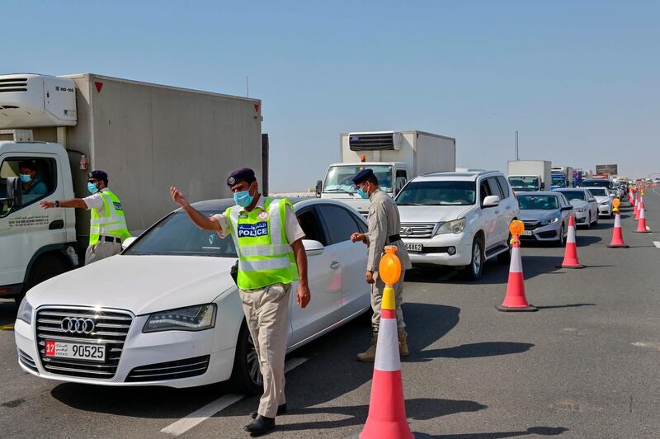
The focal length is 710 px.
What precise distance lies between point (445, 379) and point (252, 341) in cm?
179

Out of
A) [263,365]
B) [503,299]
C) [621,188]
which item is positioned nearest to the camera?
[263,365]

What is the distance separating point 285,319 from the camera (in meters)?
5.06

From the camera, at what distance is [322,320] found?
6.80m

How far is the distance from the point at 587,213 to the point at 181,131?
17.4m

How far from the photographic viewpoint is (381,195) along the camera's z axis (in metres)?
6.88

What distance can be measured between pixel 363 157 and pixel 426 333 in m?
11.0

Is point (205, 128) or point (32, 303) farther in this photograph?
point (205, 128)

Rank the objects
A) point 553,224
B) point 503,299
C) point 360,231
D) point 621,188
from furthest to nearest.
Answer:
point 621,188
point 553,224
point 503,299
point 360,231

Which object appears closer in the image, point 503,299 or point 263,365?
point 263,365

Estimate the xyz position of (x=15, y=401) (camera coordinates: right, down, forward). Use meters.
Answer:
(-2.53, 1.46, 5.72)

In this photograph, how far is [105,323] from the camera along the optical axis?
512 cm

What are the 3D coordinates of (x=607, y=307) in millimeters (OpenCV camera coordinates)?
(3748, 1186, 9594)

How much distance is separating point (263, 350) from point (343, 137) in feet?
49.8

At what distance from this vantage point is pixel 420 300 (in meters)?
10.3

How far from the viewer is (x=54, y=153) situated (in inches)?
365

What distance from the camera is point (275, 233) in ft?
16.6

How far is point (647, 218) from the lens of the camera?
31.5 metres

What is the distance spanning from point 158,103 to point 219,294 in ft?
20.9

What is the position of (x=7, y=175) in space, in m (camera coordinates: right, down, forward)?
(-3.98, -0.54, 8.76)

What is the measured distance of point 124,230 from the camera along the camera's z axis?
356 inches

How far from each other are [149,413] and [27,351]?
3.48 ft
